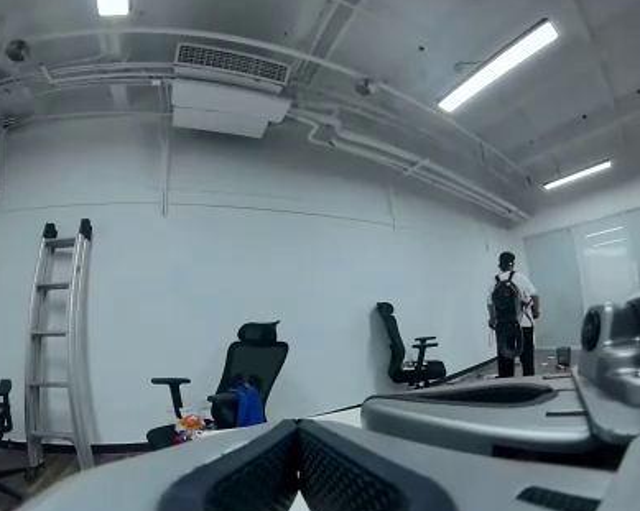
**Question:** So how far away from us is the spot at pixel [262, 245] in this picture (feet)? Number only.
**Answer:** 7.8

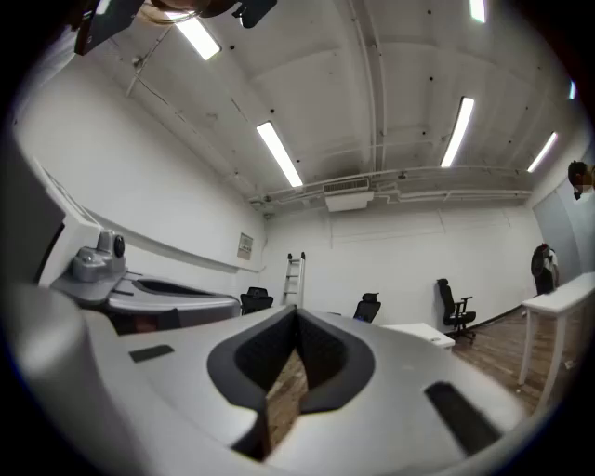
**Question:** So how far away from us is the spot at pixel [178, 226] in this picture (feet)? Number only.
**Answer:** 5.7

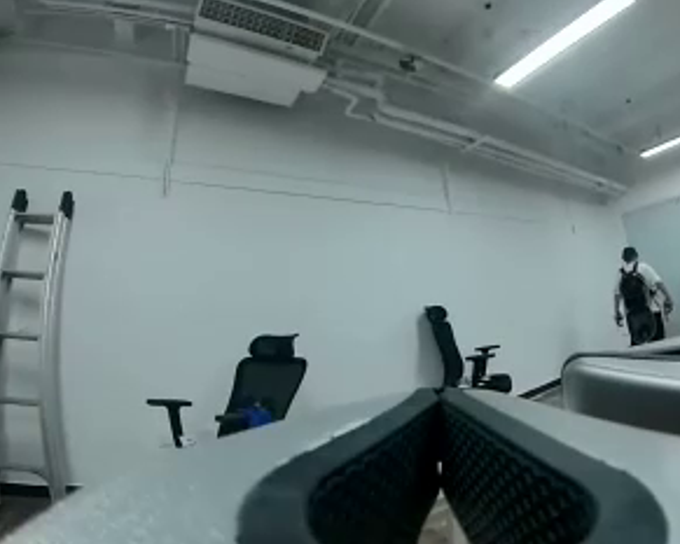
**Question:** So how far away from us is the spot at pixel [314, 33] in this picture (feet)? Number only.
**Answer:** 7.2

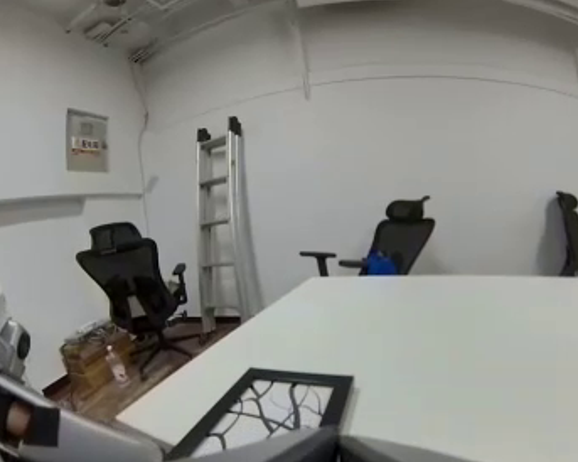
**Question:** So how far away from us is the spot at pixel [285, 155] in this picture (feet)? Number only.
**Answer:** 7.8

